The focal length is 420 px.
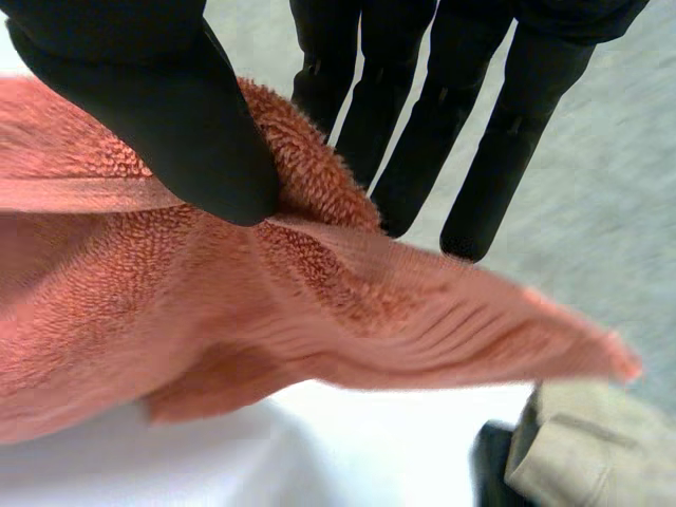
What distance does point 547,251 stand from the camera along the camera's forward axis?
58.9 centimetres

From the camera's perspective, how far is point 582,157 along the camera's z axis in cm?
54.5

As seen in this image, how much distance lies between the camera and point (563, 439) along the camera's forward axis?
0.25 metres

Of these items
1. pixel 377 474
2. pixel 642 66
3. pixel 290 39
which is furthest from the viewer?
pixel 290 39

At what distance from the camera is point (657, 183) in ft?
1.70

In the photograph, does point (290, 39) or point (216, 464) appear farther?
point (290, 39)

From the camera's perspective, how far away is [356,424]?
0.39 m

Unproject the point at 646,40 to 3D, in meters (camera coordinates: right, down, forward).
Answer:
(0.370, -0.248, 0.488)

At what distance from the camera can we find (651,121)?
1.659 ft

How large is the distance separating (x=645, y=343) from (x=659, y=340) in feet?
0.05

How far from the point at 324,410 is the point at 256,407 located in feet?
0.23

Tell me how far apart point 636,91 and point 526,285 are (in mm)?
282

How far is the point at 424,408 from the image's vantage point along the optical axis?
1.477 ft

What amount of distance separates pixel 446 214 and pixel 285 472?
17.43 inches

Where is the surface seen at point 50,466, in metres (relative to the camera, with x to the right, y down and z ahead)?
(-0.173, 0.132, 0.251)

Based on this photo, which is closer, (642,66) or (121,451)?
(121,451)

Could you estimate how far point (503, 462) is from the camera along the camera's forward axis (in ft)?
1.16

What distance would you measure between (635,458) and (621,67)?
0.47m

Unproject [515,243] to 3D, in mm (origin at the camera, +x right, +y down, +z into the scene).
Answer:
(264, -10, 604)

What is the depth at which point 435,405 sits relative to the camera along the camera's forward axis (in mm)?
463

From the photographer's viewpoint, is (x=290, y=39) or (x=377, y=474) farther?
(x=290, y=39)

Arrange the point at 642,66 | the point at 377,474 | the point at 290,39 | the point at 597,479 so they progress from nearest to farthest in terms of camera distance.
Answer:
the point at 597,479 < the point at 377,474 < the point at 642,66 < the point at 290,39

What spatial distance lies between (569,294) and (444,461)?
0.34 metres
